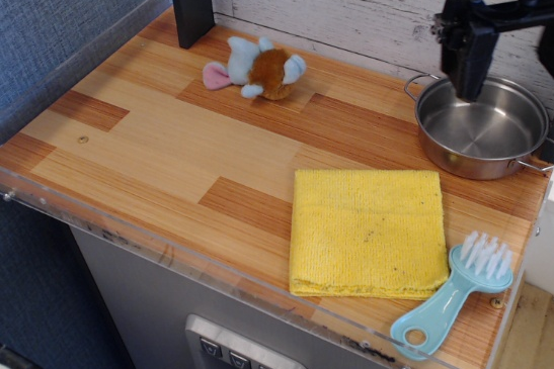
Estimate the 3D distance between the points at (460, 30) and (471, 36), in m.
0.008
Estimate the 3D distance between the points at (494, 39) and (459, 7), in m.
0.022
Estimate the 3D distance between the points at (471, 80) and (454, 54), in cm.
2.2
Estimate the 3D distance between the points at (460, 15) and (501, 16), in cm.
2.0
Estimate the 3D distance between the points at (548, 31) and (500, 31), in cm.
5.2
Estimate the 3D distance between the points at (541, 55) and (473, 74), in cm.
6.6
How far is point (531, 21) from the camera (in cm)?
29.1
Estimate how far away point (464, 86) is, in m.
0.302
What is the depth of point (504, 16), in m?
0.284
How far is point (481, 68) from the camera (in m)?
0.292
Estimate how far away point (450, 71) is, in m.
0.322
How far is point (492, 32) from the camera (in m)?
0.275
